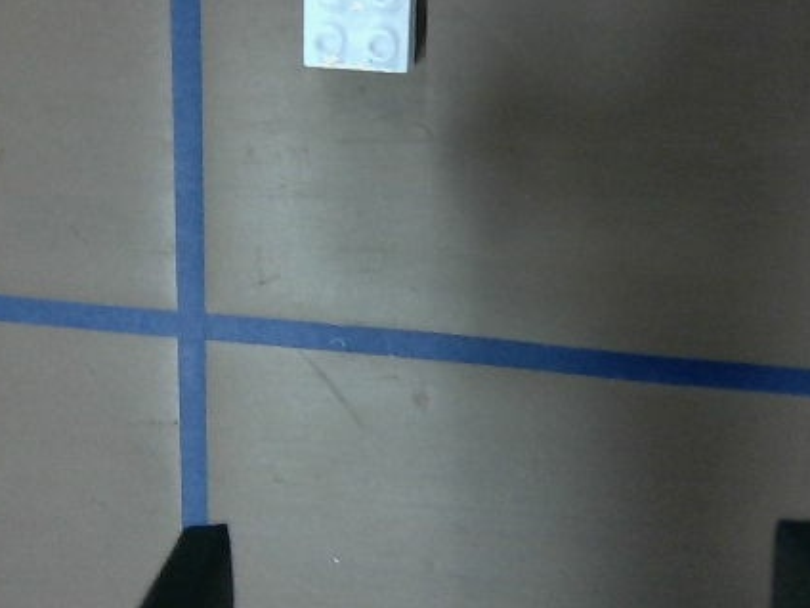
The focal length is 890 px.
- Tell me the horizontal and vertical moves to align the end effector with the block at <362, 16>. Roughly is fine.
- 4 cm to the left, 10 cm up
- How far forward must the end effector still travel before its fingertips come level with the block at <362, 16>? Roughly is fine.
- about 12 cm
